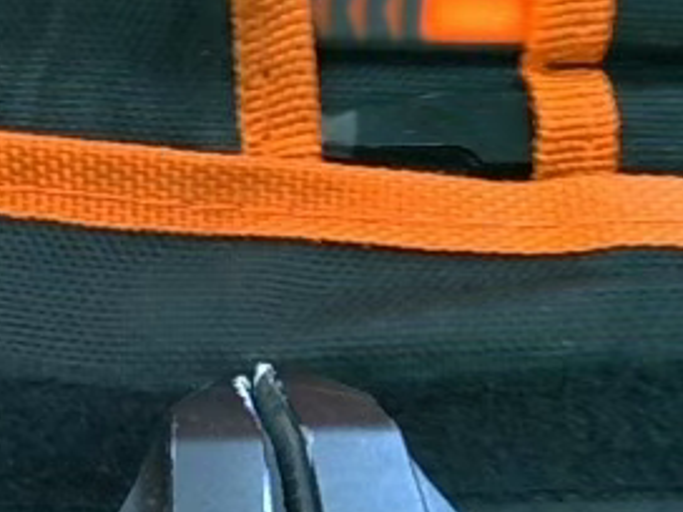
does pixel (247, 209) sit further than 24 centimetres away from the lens No.
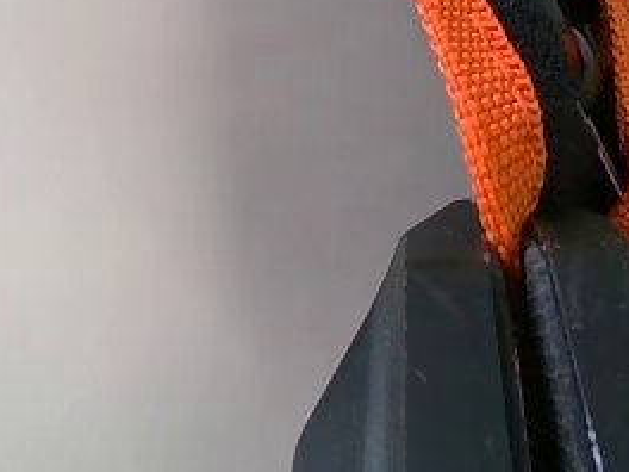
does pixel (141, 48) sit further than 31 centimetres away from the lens No.
